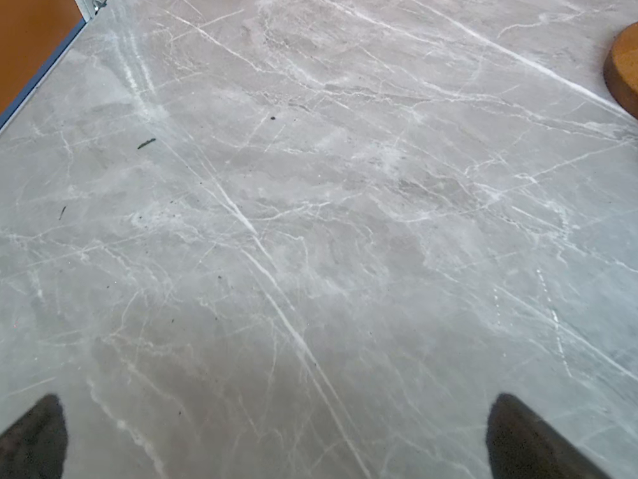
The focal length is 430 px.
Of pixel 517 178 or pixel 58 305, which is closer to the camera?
pixel 58 305

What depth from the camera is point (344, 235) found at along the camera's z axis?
20.5cm

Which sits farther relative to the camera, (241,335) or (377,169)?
(377,169)

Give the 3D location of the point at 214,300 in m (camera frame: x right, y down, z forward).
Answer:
(-0.048, 0.024, 0.192)

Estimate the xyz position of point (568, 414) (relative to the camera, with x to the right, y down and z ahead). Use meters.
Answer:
(0.083, 0.054, 0.165)

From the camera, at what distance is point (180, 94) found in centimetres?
27.2

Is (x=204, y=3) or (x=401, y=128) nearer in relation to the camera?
(x=401, y=128)

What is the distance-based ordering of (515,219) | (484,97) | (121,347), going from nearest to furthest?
(121,347) < (515,219) < (484,97)

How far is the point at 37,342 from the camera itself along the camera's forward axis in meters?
0.185

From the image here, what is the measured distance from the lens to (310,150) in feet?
0.776

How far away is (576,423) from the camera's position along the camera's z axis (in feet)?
0.535

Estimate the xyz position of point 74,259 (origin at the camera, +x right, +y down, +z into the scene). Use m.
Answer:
(-0.123, 0.009, 0.207)

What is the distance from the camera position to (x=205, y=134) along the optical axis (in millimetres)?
249

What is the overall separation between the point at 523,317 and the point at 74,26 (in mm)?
451

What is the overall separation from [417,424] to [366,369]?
2.4 cm

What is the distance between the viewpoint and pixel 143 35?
0.316 m

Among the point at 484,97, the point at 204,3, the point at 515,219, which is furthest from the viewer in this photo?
the point at 204,3

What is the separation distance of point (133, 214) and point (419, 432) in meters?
0.162

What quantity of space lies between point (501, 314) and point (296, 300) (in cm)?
8.2

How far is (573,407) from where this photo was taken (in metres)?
0.166

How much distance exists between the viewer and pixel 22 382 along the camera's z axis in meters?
0.176

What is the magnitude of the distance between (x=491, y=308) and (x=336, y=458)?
81mm

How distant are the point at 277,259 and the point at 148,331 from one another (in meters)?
0.063
